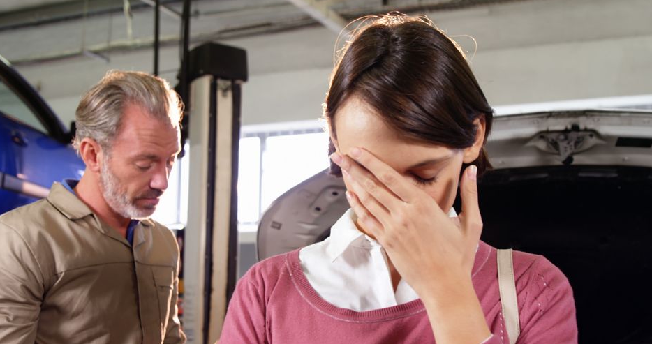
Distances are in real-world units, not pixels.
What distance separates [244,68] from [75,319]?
63.1 inches

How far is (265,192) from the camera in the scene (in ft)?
24.5

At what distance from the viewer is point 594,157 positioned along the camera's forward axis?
177 centimetres

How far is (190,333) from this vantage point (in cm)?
283

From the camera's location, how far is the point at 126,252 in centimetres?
180

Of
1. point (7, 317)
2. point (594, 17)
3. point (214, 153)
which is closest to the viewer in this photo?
point (7, 317)

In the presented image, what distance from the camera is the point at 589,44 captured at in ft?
20.2

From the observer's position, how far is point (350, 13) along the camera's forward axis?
674 cm

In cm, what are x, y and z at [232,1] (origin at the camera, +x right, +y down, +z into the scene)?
(-110, -202, 729)

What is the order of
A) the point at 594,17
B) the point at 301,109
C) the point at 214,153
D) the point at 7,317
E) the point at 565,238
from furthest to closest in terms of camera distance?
1. the point at 301,109
2. the point at 594,17
3. the point at 214,153
4. the point at 565,238
5. the point at 7,317

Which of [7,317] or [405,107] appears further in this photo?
[7,317]

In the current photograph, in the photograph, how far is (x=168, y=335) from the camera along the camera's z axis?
193 centimetres

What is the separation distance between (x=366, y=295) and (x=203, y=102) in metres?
1.98

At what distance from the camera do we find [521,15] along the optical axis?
642 cm

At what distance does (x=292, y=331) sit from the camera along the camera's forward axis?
1.03 m

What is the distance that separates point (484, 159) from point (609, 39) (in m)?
5.75

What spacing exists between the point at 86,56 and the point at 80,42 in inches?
19.6

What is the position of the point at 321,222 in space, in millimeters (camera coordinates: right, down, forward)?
(-14, 163, 1973)

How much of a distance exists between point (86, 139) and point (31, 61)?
24.1 feet

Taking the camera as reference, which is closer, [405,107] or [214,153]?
[405,107]

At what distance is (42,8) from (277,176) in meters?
3.81

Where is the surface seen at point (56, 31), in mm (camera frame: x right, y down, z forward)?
(-3640, -1893, 8359)

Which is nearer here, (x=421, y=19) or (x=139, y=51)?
(x=421, y=19)
